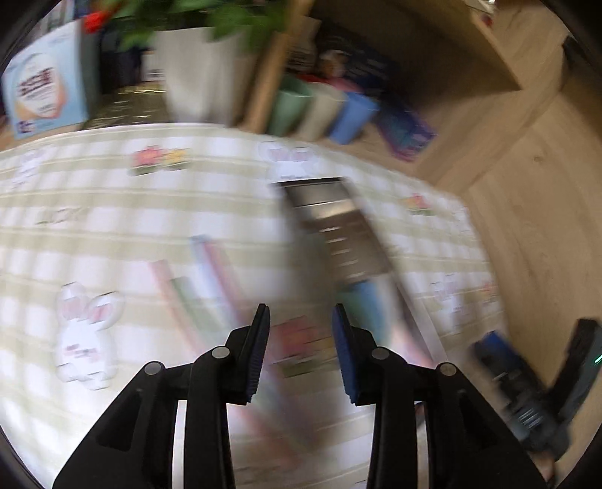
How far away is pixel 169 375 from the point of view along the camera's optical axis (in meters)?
0.07

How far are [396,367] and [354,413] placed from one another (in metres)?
0.17

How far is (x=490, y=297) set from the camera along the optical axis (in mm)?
367

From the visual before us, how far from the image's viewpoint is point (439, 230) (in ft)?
1.28

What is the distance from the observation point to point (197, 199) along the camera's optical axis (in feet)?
0.78

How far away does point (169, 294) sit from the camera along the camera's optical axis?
18.0 cm

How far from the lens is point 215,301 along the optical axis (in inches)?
7.62

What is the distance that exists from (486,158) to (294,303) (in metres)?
0.54

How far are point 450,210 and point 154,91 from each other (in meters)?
0.73

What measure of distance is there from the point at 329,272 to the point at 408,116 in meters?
0.46

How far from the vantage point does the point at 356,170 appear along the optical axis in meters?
0.37

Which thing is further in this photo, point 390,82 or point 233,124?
point 390,82

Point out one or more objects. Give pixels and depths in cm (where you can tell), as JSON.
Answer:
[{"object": "chopsticks", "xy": [211, 278], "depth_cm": 20.2}, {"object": "tray", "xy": [331, 214]}]

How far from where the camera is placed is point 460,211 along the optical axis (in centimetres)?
47.7

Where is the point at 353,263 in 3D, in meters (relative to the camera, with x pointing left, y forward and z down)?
(-0.063, 0.266, 0.015)

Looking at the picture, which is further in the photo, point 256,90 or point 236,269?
point 256,90

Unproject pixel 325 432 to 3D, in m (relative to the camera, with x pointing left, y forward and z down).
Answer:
(-0.024, 0.165, 0.169)

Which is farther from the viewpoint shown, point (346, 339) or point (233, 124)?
point (233, 124)
